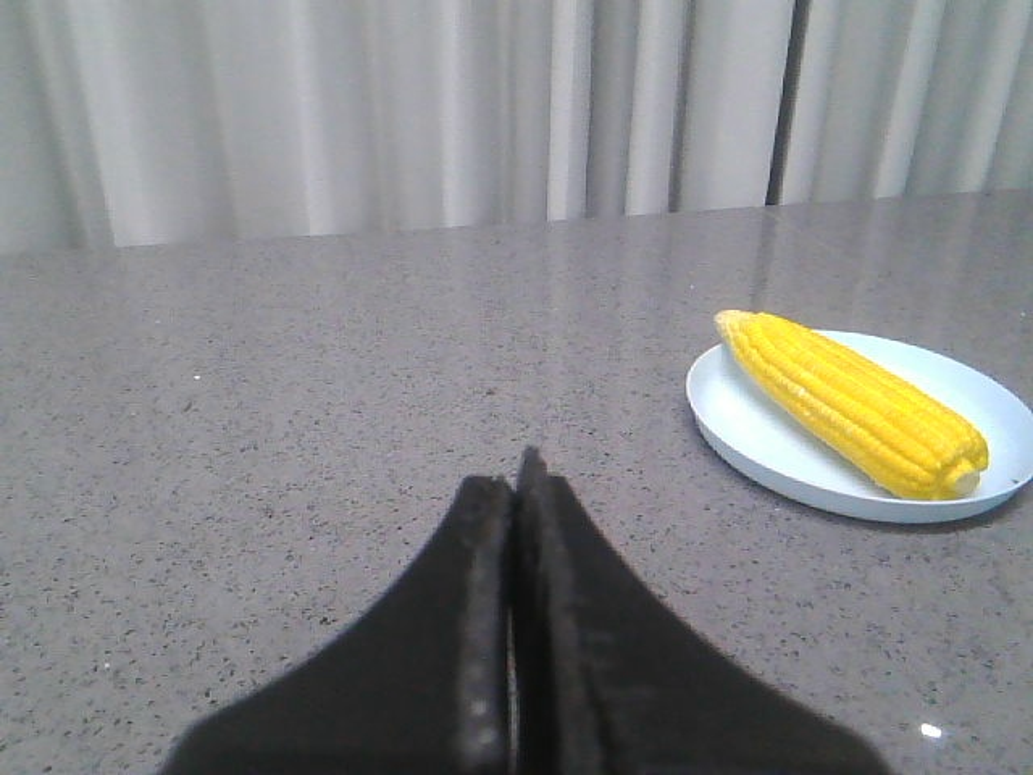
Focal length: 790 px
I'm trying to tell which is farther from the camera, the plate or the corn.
the plate

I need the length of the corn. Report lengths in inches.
~6.8 inches

